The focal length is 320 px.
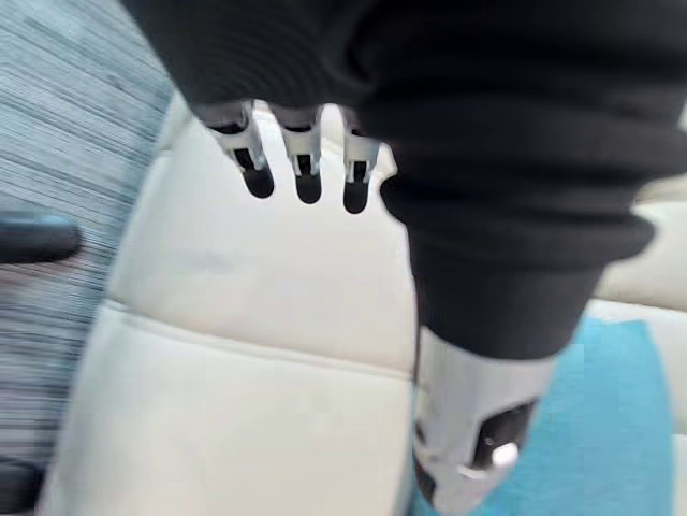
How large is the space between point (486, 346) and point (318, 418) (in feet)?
0.941

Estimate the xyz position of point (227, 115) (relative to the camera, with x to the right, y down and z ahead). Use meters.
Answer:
(-0.037, -0.044, 0.095)

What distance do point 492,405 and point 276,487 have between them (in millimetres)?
282

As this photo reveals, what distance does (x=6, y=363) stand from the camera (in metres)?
0.442

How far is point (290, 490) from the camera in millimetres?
290

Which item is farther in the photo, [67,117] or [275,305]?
[67,117]

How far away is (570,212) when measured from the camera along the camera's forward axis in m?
0.049

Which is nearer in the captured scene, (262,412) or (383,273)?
(262,412)

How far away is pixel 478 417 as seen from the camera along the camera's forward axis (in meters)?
0.073

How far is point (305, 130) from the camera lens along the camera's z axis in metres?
0.117

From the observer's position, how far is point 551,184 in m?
0.047

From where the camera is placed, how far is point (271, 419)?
27.9 centimetres

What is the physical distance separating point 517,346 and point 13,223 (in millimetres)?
624

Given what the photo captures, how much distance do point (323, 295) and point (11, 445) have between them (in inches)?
20.36

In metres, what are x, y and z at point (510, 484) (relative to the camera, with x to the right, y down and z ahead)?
(0.170, 0.233, 0.348)

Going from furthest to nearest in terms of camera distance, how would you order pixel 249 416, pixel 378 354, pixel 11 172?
pixel 11 172
pixel 378 354
pixel 249 416

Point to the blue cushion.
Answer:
(601, 453)

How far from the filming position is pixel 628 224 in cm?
5.0
